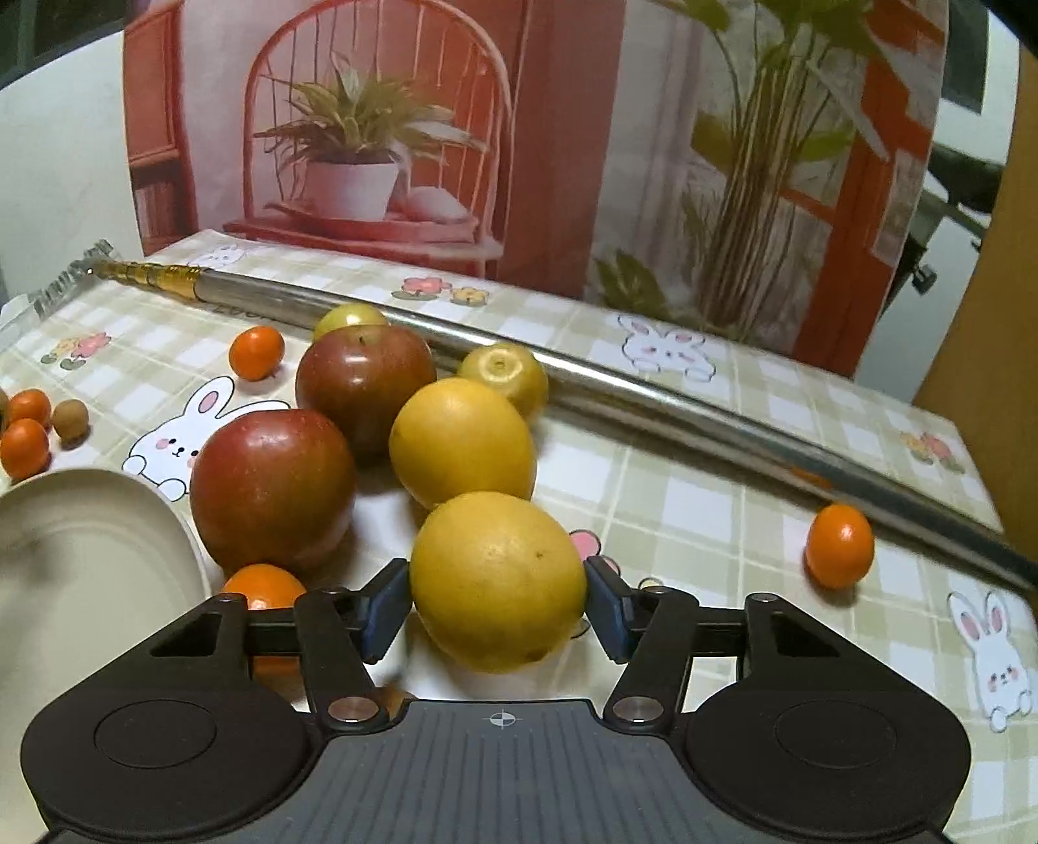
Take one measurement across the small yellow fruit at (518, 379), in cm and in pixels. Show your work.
True span ~ 4.3 cm
Endpoints: (473, 350), (547, 398)
Span in the image = sqrt((547 - 473)**2 + (398 - 350)**2) = 88 px
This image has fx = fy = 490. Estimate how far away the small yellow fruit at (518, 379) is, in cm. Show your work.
Depth = focal length * true span / span in the image = 490 * 4.3 / 88 = 23.9 cm
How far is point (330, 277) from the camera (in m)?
0.395
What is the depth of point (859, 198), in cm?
38.5
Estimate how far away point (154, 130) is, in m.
0.531
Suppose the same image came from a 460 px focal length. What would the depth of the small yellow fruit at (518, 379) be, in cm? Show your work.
Depth = focal length * true span / span in the image = 460 * 4.3 / 88 = 22.5 cm
